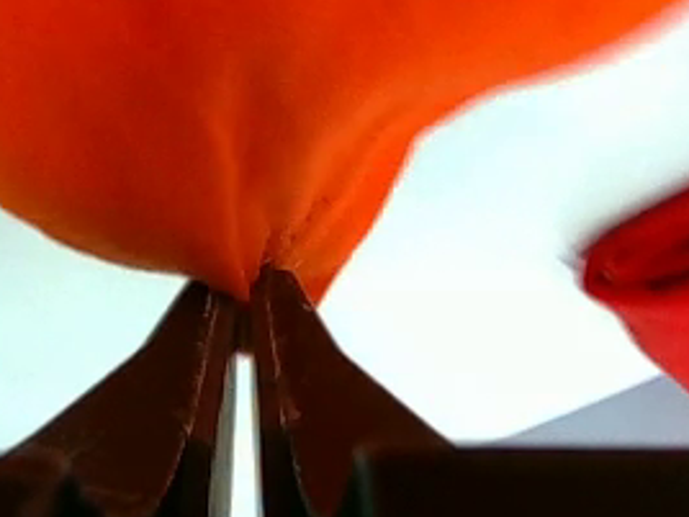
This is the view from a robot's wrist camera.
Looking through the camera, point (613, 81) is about twenty centimetres away.
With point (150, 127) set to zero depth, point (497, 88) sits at four centimetres.
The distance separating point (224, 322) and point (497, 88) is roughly eight centimetres.
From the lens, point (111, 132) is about fourteen centimetres away.
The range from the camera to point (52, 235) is sixteen centimetres.
